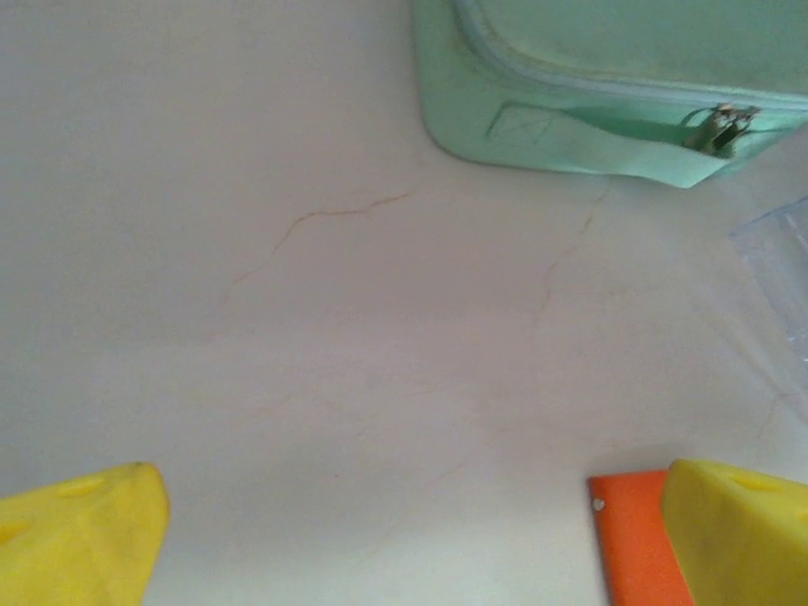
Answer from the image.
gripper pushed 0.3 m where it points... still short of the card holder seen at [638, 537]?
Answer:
no
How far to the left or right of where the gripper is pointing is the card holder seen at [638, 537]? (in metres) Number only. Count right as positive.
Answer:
0.122
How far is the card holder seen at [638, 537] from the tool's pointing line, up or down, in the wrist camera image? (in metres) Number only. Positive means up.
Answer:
-0.155
